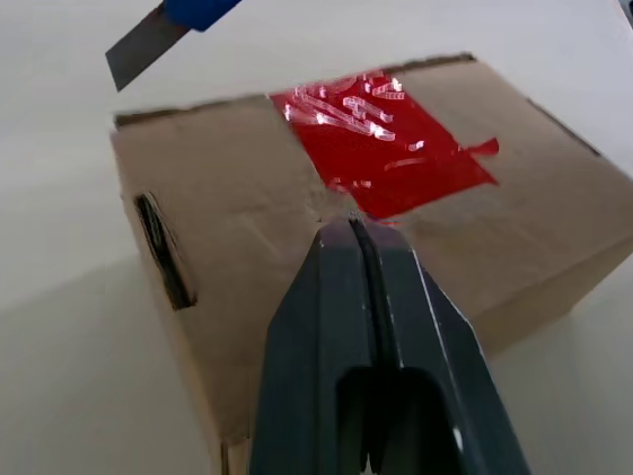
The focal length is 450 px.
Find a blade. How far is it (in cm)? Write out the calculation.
Pixel: (155, 34)
Edge pixels: (128, 31), (154, 60)
Apparent span = √((154 - 128)² + (60 - 31)²) = 39 px
Actual span ≈ 1.1 cm
Distance from the camera = focal length · actual span / apparent span = 450 · 1.1 / 39 = 12.7 cm
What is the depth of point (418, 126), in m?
0.143
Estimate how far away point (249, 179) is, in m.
0.118
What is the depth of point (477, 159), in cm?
13.6
